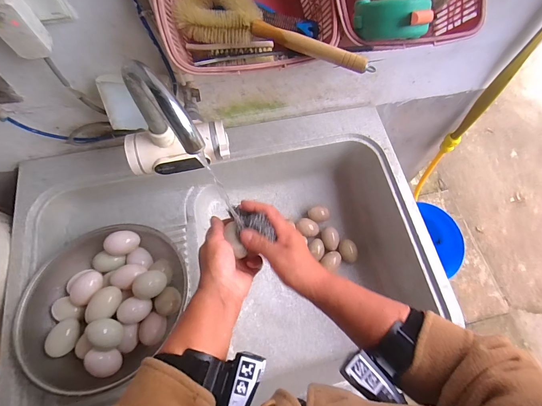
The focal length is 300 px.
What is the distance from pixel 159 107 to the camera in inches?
11.35

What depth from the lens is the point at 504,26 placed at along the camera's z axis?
0.577m

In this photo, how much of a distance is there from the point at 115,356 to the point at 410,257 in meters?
0.579

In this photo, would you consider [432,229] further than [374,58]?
Yes

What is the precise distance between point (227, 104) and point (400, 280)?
54.6 cm

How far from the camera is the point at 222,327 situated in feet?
1.154

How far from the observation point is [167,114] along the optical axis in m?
0.289

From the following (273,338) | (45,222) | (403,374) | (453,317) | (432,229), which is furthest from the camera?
(432,229)

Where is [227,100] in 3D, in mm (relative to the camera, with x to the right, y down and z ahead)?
(-88, -212, 610)

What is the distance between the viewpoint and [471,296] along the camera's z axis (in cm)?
133.3

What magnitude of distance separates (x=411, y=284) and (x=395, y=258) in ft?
0.216

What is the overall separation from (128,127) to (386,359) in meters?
0.551

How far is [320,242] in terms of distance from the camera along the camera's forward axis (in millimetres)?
773

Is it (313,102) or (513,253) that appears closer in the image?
(313,102)

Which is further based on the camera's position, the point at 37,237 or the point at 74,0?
the point at 37,237

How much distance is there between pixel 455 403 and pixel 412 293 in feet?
1.253

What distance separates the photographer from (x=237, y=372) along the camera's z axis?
0.323 metres

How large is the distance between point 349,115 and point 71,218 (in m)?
0.669

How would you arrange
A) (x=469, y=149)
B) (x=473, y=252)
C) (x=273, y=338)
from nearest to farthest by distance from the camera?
(x=273, y=338) → (x=473, y=252) → (x=469, y=149)

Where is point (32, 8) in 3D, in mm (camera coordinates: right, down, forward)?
(-298, -245, 379)

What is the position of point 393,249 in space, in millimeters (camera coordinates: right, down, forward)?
(282, 104, 681)

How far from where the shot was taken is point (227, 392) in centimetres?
32.0

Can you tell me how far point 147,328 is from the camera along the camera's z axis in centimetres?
55.2
